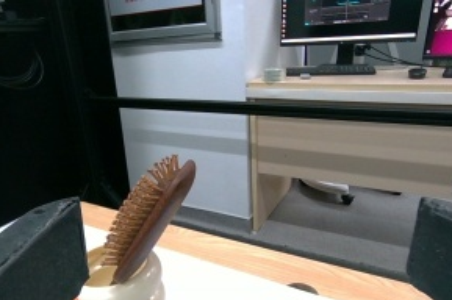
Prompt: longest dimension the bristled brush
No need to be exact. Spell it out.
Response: One hundred nine millimetres.

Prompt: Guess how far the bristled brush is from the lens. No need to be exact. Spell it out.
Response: Two hundred eighty-two millimetres.

